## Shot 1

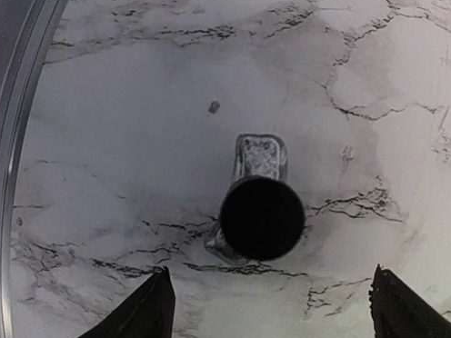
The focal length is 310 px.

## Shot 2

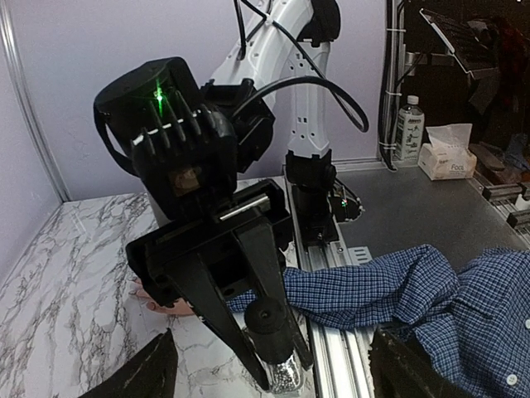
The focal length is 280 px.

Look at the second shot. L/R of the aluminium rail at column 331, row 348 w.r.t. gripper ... right
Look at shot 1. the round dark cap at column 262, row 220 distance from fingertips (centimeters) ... 5.7
